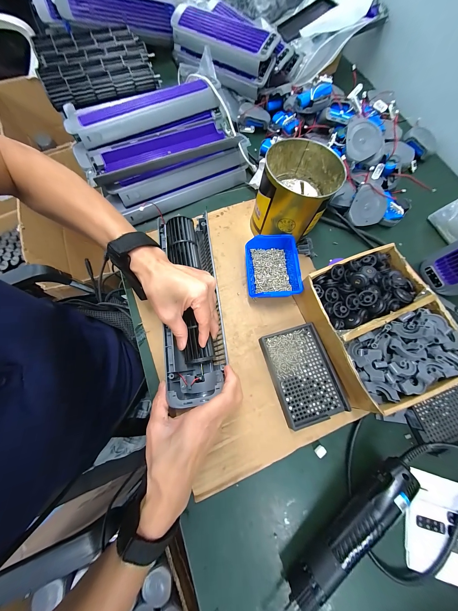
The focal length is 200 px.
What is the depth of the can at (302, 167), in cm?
34.9
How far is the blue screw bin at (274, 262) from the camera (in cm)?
34.5
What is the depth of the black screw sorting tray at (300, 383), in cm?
30.8
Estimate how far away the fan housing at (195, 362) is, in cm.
30.5
